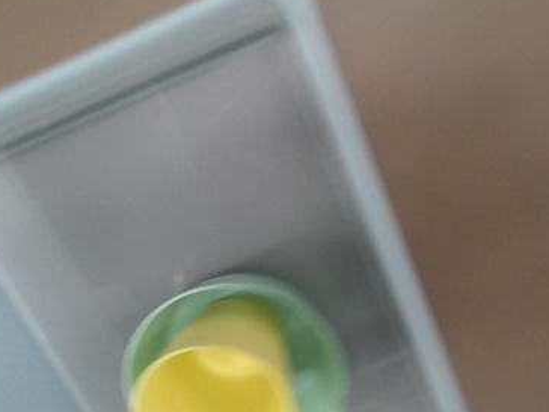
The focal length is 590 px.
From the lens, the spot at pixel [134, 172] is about 343 mm away.
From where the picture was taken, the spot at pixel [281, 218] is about 343 mm away.
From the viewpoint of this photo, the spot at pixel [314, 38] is 315 mm away.
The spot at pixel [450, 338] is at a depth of 357 mm.
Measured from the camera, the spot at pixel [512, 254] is 339 mm away.
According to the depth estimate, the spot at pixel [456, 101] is 318 mm from the camera.
